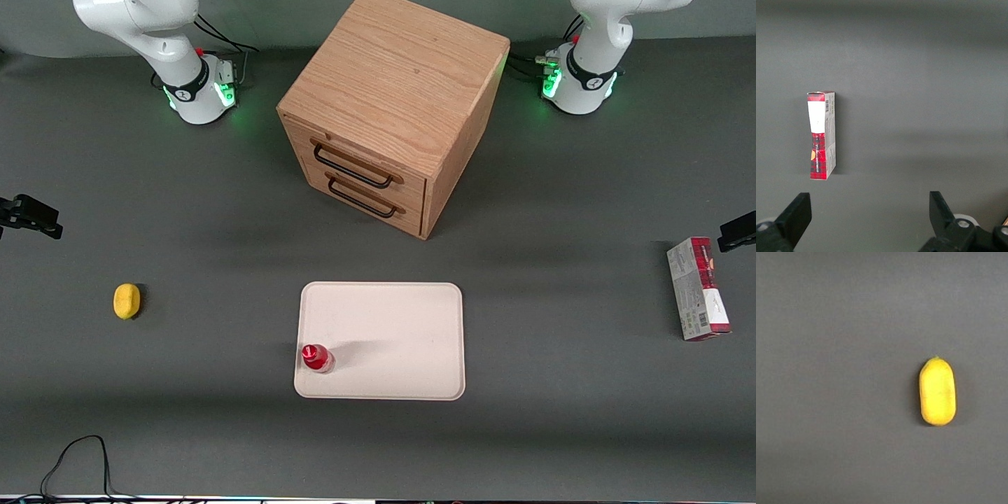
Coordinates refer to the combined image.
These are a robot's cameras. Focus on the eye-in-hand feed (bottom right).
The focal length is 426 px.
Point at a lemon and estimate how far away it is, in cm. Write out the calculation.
Pixel: (938, 391)
Endpoints: (937, 357), (937, 426)
Size in pixels = 426 - 357 = 69 px
Actual size ≈ 8.8 cm
Distance from the camera = focal length × actual size / size in pixels = 426 × 8.8 / 69 = 54.3 cm
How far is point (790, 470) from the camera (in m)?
0.588
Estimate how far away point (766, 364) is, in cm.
56.6
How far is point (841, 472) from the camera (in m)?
0.590
